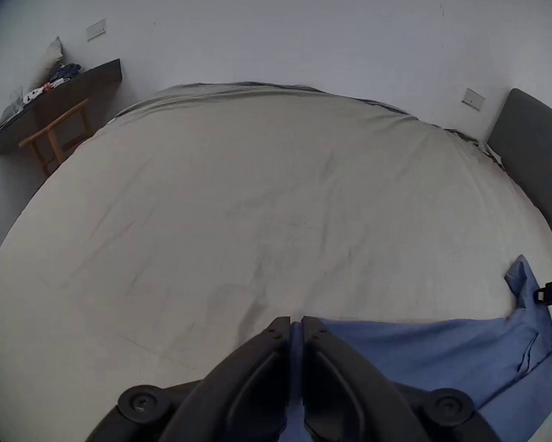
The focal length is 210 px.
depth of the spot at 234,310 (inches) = 9
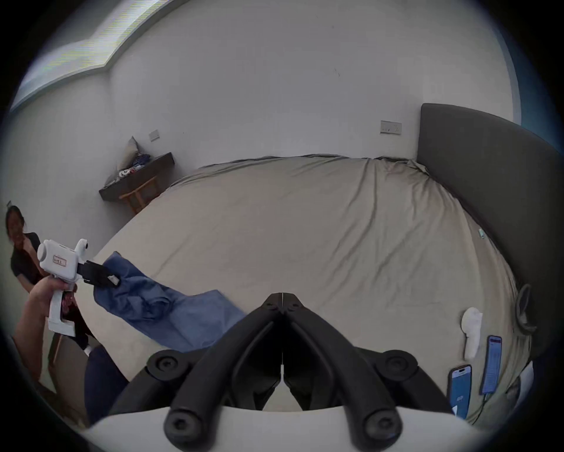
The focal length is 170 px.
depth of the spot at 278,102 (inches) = 39
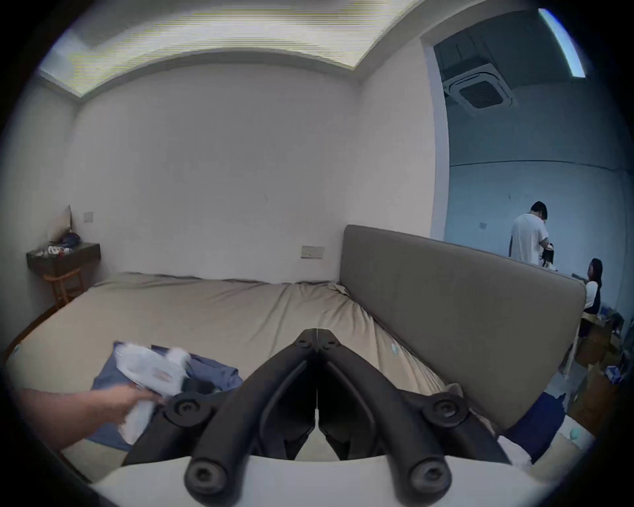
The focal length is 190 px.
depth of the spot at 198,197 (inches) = 47
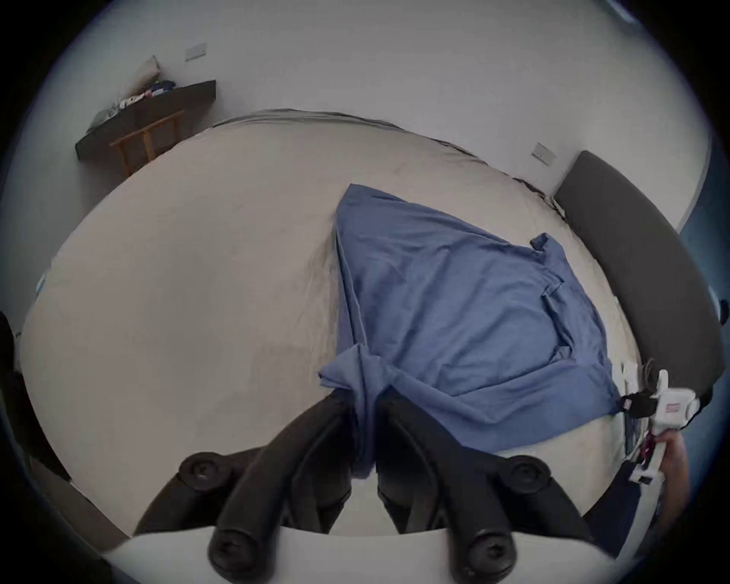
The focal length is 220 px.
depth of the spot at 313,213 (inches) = 13
